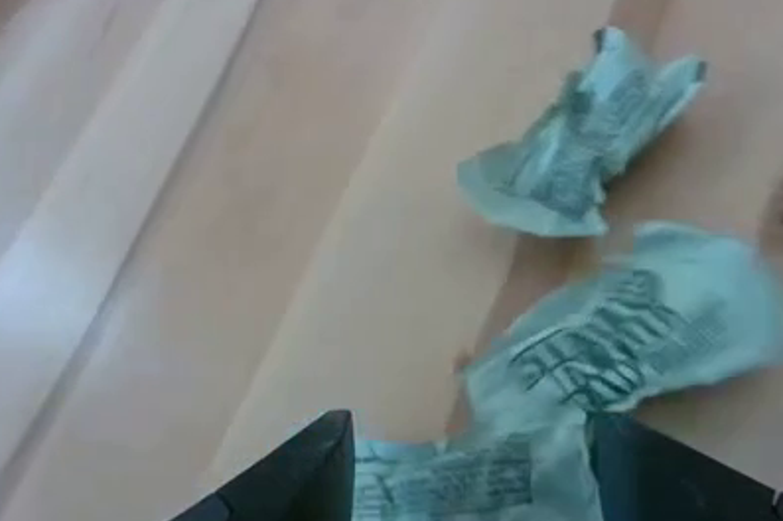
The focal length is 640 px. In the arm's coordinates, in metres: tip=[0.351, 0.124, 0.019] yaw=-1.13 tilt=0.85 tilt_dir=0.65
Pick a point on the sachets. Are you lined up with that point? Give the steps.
Sachets: pixel (470, 520)
Where the gripper would land, going straight down: (477, 439)
Error right in the image: about -0.002 m
Error up in the image: about -0.013 m
Image right, in the arm's axes = (cos(yaw), sin(yaw)) = (cos(-1.13), sin(-1.13)) = (0.427, -0.904)
Image up, in the arm's axes = (-sin(yaw), cos(yaw)) = (0.904, 0.427)
Move = error right * image right + error up * image up = -0.002 * (0.427, -0.904) + (-0.013) * (0.904, 0.427) = (-0.013, -0.004) m
New position = tip + move = (0.351, 0.124) + (-0.013, -0.004) = (0.338, 0.120) m
Distance to move = sqrt((-0.013)^2 + (-0.004)^2) = 0.014 m
Lined up (within 0.02 m)? 0.014 < 0.02, so yes
